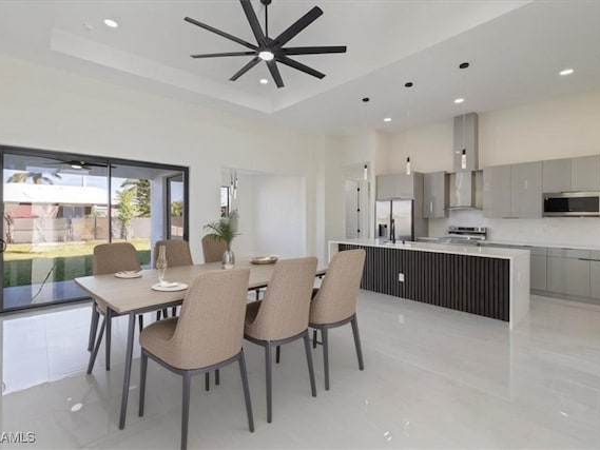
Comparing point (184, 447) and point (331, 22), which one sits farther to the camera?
point (331, 22)

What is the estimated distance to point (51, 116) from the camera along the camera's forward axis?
3976 mm

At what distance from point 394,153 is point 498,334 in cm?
465

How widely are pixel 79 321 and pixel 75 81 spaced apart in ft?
10.0

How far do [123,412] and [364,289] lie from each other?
3955mm

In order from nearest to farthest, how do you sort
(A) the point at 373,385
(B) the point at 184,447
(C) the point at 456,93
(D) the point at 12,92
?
(B) the point at 184,447 < (A) the point at 373,385 < (D) the point at 12,92 < (C) the point at 456,93

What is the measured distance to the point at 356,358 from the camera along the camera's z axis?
2.75 m

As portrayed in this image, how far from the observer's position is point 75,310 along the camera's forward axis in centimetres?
408

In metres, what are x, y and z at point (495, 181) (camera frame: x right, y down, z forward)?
(3.30, -0.73, 5.33)

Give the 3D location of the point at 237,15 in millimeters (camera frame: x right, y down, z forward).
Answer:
(-642, -2164, 3244)

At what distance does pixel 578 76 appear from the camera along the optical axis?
4.15 m

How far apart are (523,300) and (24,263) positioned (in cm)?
622

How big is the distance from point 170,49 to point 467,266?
14.9 ft

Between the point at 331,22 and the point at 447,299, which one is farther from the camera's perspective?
the point at 447,299

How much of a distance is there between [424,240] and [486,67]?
3.10 meters

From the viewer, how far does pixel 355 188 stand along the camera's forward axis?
8.75m

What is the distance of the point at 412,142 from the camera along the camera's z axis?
668 centimetres

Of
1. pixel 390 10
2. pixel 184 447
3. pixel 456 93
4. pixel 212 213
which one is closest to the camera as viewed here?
pixel 184 447

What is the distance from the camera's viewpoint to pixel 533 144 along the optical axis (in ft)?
17.1

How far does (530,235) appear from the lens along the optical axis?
17.2ft

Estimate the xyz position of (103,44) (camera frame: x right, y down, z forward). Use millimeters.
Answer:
(-2372, -2181, 3802)

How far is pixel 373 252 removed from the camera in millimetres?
5002

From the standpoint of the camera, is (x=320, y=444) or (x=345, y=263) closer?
(x=320, y=444)
